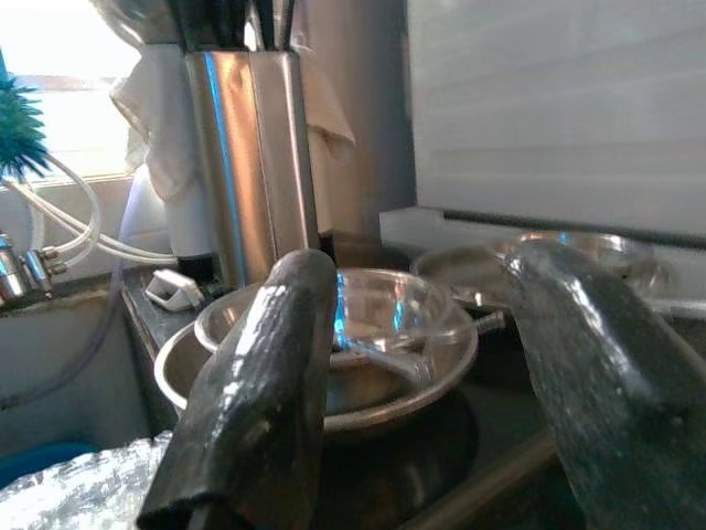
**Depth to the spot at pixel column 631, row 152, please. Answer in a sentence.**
The camera is separated from the spot at pixel column 631, row 152 by 0.398 m.

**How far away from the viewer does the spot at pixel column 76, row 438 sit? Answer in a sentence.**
The photo places the spot at pixel column 76, row 438 at a depth of 0.537 m.

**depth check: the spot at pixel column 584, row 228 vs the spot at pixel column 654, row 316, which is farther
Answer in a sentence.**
Comparing the spot at pixel column 584, row 228 with the spot at pixel column 654, row 316, the object at greater depth is the spot at pixel column 584, row 228.

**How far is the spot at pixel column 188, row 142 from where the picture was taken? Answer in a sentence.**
The photo places the spot at pixel column 188, row 142 at a depth of 0.479 m.

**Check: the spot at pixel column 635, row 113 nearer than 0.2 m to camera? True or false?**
false

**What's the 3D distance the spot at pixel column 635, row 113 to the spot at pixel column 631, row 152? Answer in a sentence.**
The actual distance between the spot at pixel column 635, row 113 and the spot at pixel column 631, row 152 is close to 0.034 m.

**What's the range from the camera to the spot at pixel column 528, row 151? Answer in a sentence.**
The camera sees the spot at pixel column 528, row 151 at a depth of 0.484 m.

